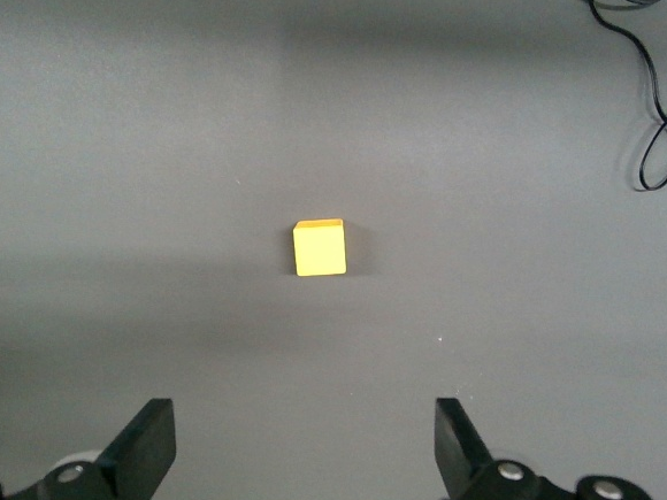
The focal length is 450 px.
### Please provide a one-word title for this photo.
Block

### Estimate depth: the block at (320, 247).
In this image, the depth of the block at (320, 247) is roughly 17.6 in.

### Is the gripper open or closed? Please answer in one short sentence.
The gripper is open.

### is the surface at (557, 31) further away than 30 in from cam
no

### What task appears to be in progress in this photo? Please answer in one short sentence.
The gripper appears to be positioned to pick up a small yellow block.

